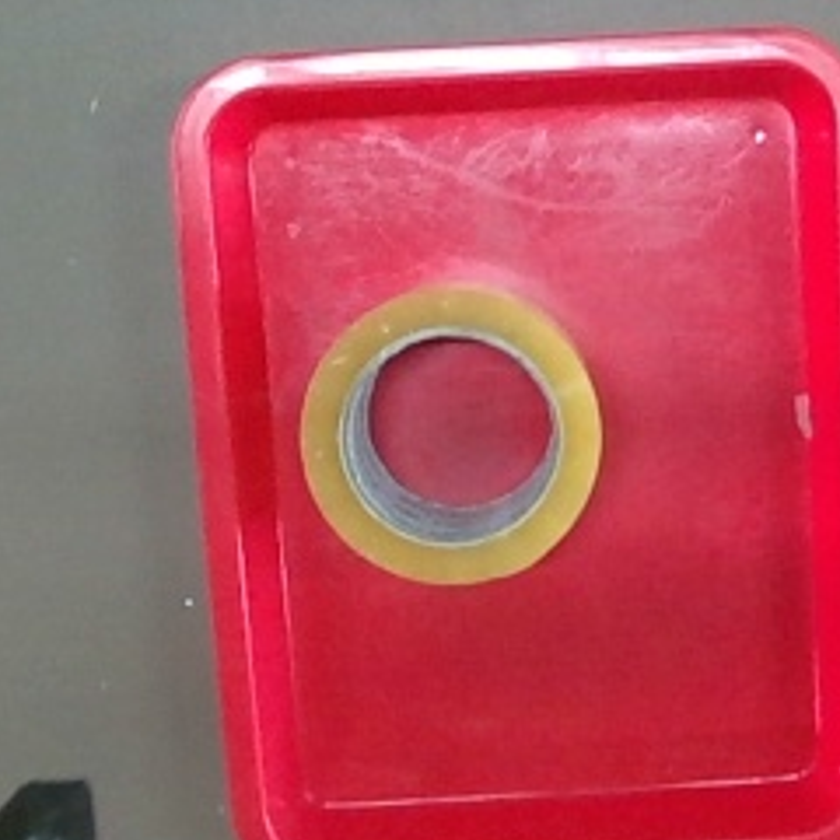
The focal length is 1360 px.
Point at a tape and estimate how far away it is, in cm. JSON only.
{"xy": [421, 537], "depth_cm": 50.4}
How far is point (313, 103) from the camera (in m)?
0.52
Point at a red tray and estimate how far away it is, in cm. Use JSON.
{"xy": [652, 701], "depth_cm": 56.7}
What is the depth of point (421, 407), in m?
0.55
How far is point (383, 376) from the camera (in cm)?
54.9
